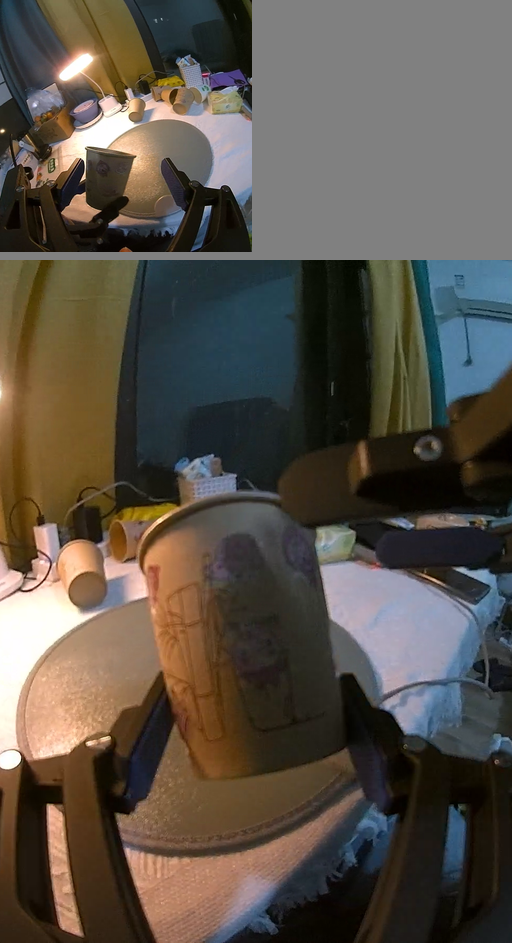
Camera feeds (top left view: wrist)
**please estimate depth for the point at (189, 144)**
27.5 cm

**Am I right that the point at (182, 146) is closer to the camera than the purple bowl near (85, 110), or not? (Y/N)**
Y

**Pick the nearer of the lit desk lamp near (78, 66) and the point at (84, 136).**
The lit desk lamp near (78, 66)

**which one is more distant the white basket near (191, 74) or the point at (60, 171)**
The white basket near (191, 74)

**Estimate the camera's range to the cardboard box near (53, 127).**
52.2 cm

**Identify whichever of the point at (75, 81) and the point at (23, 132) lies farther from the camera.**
The point at (75, 81)

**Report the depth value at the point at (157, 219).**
16.5 cm

